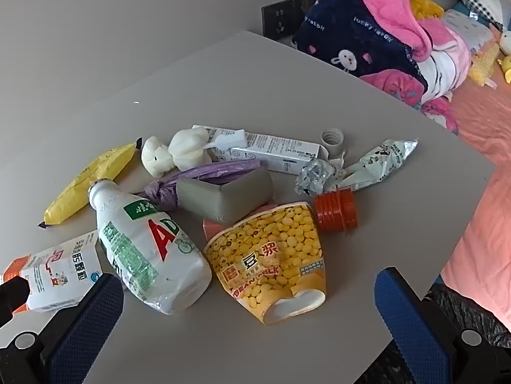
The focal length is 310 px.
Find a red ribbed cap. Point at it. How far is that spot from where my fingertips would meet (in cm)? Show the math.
Where the fingertips would meet: at (251, 271), depth ≈ 12.9 cm
Red ribbed cap: at (338, 209), depth ≈ 24.3 cm
Ahead = object depth - fingertip depth = 24.3 - 12.9 = 11.4 cm
Right of the fingertips ≈ 7.2 cm
Down from the fingertips ≈ -1.8 cm
Distance = √(ahead² + right² + down²) = √(11.4² + 7.2² + (-1.8)²) = 13.6 cm
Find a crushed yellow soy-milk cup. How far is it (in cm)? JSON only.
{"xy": [273, 257], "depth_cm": 22.3}
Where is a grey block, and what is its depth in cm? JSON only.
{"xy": [228, 194], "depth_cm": 24.3}
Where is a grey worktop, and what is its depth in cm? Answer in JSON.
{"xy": [248, 376], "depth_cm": 19.7}
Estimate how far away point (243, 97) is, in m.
0.405
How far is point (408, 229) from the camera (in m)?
0.262
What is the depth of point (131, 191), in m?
0.316
